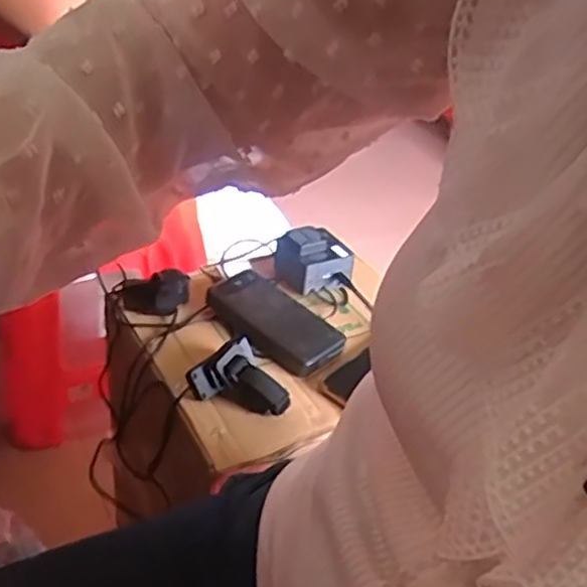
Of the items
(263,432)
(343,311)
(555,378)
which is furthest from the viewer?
(343,311)

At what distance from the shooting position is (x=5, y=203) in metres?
0.226

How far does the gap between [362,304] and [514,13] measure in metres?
0.589

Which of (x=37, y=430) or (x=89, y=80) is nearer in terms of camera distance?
(x=89, y=80)

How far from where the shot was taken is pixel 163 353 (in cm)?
68.1

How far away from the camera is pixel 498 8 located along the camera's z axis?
0.743ft

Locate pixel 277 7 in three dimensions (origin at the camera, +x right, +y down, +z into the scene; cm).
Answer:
(-0.6, -10.9, 25.7)

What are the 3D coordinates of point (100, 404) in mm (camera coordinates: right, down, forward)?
(-362, 207, 1216)

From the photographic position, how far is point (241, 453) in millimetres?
598

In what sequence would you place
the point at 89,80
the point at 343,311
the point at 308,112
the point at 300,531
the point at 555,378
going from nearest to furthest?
the point at 555,378, the point at 89,80, the point at 308,112, the point at 300,531, the point at 343,311

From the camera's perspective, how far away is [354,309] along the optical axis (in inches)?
31.46

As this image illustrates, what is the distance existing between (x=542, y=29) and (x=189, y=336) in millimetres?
548

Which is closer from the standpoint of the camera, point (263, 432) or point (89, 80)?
point (89, 80)

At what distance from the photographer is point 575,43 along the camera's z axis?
19.2 centimetres

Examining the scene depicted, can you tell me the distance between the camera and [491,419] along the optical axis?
219 millimetres

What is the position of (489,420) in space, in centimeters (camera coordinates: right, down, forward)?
(6.5, 4.2, 22.0)

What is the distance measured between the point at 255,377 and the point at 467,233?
425 mm

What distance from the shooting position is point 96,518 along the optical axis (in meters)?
1.232

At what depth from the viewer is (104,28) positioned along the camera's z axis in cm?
27.8

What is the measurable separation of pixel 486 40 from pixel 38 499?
3.864ft

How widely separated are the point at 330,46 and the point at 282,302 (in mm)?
502

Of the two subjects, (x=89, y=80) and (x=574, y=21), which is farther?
(x=89, y=80)

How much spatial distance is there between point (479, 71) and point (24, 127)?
15.9cm
